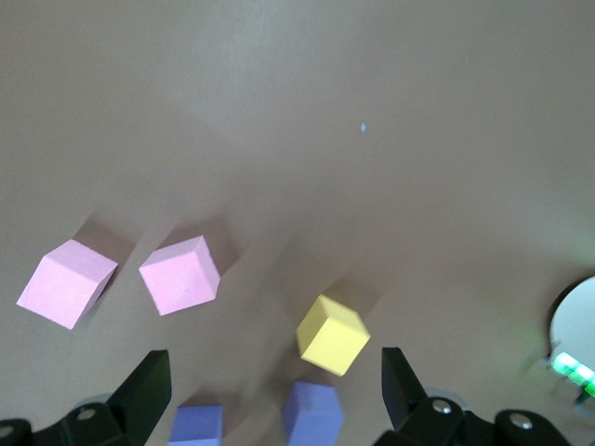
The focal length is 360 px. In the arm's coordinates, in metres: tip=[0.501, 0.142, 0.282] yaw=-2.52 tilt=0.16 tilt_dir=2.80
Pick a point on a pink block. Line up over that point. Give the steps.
Pink block: at (180, 274)
Where the gripper would land: (266, 216)
Error right in the image ≈ -0.094 m
Error up in the image ≈ -0.047 m
Image right, in the arm's axes = (cos(yaw), sin(yaw)) = (cos(-2.52), sin(-2.52)) = (-0.813, -0.582)
Image up, in the arm's axes = (-sin(yaw), cos(yaw)) = (0.582, -0.813)
Move = error right * image right + error up * image up = -0.094 * (-0.813, -0.582) + (-0.047) * (0.582, -0.813) = (0.049, 0.093) m
New position = tip + move = (0.501, 0.142) + (0.049, 0.093) = (0.550, 0.235) m
Length of the move = sqrt(0.049^2 + 0.093^2) = 0.105 m
Already lined up (within 0.02 m)? 0.105 >= 0.02, so no
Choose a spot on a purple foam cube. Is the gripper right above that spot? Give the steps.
Purple foam cube: at (197, 423)
Where the gripper would land: (266, 216)
Error right in the image ≈ -0.100 m
Error up in the image ≈ -0.265 m
Image right, in the arm's axes = (cos(yaw), sin(yaw)) = (cos(-2.52), sin(-2.52)) = (-0.813, -0.582)
Image up, in the arm's axes = (-sin(yaw), cos(yaw)) = (0.582, -0.813)
Move = error right * image right + error up * image up = -0.100 * (-0.813, -0.582) + (-0.265) * (0.582, -0.813) = (-0.073, 0.274) m
New position = tip + move = (0.501, 0.142) + (-0.073, 0.274) = (0.428, 0.416) m
Length of the move = sqrt((-0.073)^2 + 0.274^2) = 0.284 m
Lined up (within 0.02 m)? 0.284 >= 0.02, so no
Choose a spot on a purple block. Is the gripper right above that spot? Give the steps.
Purple block: at (312, 413)
Where the gripper would land: (266, 216)
Error right in the image ≈ 0.047 m
Error up in the image ≈ -0.243 m
Image right, in the arm's axes = (cos(yaw), sin(yaw)) = (cos(-2.52), sin(-2.52)) = (-0.813, -0.582)
Image up, in the arm's axes = (-sin(yaw), cos(yaw)) = (0.582, -0.813)
Move = error right * image right + error up * image up = 0.047 * (-0.813, -0.582) + (-0.243) * (0.582, -0.813) = (-0.180, 0.170) m
New position = tip + move = (0.501, 0.142) + (-0.180, 0.170) = (0.321, 0.312) m
Length of the move = sqrt((-0.180)^2 + 0.170^2) = 0.248 m
Lined up (within 0.02 m)? 0.248 >= 0.02, so no
